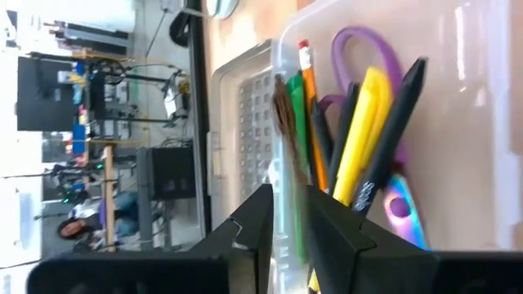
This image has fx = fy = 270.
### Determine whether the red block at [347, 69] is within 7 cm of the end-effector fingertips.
not in frame

### Find any translucent rounded supply box. Give the pixel, then the depth in cm.
[482, 122], 12.7 cm

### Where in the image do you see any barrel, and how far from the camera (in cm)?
not in this picture

